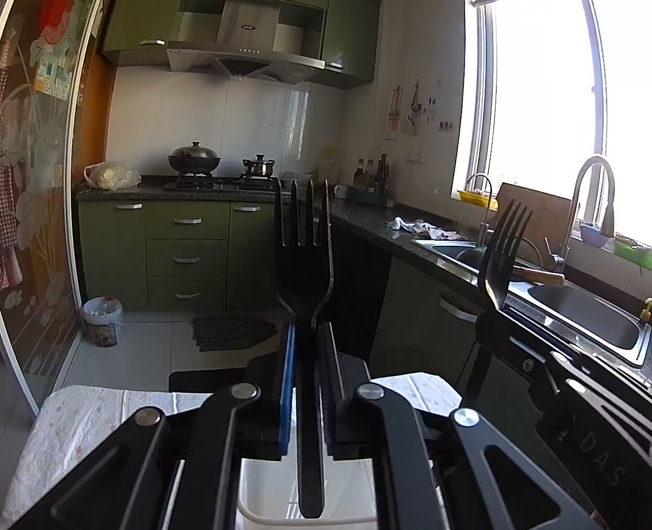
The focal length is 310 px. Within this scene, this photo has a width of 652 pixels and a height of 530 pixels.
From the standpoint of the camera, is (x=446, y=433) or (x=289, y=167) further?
(x=289, y=167)

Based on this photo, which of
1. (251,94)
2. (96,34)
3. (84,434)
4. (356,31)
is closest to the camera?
(84,434)

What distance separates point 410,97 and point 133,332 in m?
2.166

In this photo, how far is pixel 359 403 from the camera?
75 mm

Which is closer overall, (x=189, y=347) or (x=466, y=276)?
(x=466, y=276)

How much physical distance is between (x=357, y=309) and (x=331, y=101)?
1738mm

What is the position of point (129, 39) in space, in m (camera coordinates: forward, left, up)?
(1.135, 1.108, 1.307)

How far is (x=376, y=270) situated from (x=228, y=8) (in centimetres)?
180.3

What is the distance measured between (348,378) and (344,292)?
4.003ft

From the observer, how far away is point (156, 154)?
1772 millimetres

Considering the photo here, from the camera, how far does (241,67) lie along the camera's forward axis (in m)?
1.586

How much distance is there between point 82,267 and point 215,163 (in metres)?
1.012

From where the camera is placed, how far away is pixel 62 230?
1.096m

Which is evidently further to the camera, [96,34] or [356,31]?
[356,31]

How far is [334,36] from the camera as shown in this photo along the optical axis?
161.2 centimetres

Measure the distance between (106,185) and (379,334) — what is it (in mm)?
1536

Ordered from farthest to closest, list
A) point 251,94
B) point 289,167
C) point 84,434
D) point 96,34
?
point 289,167 > point 251,94 > point 96,34 > point 84,434

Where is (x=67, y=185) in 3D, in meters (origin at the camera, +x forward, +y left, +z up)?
(1.096, 1.285, 0.396)

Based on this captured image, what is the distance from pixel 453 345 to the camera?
73.6 centimetres

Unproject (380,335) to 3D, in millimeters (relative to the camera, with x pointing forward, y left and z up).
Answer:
(1058, -196, -250)

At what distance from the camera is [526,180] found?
1.173 metres

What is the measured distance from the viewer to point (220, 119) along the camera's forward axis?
1.878 metres

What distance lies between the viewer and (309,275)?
124mm
